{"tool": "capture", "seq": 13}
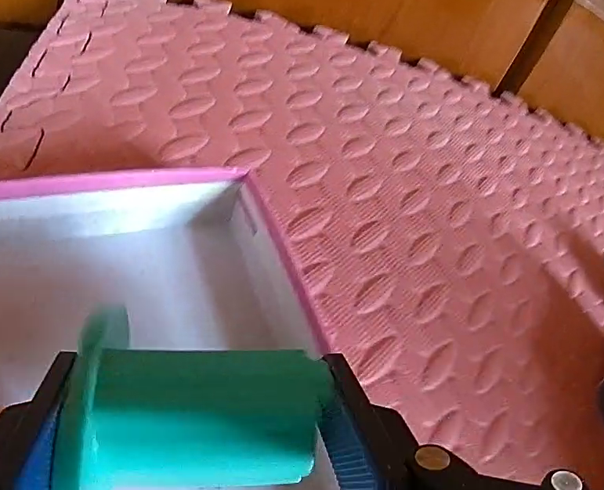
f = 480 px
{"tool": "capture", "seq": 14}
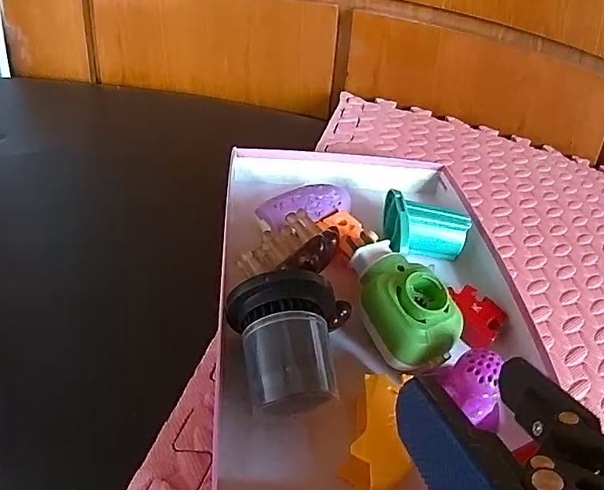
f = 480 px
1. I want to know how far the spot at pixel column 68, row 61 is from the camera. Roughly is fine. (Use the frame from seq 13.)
23 cm.
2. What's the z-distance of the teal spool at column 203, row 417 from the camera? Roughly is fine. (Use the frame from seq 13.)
10 cm.
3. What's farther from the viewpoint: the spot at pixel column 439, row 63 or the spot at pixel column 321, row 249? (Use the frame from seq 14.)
The spot at pixel column 439, row 63.
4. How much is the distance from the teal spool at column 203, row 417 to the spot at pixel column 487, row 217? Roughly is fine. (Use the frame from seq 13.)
23 cm.
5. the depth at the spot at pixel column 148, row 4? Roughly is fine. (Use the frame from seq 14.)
59 cm.
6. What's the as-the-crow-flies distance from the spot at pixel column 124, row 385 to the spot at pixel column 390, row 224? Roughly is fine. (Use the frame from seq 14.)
21 cm.
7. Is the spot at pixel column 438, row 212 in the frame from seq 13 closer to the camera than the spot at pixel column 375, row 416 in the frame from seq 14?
No.
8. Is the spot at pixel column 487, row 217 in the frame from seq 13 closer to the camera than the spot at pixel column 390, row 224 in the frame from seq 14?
Yes.
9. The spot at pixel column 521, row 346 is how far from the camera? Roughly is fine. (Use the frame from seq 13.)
23 cm.
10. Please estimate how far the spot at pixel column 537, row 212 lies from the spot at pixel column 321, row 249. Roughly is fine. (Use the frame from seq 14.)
29 cm.
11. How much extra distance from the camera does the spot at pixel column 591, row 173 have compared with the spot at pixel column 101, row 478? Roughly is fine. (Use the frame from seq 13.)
29 cm.
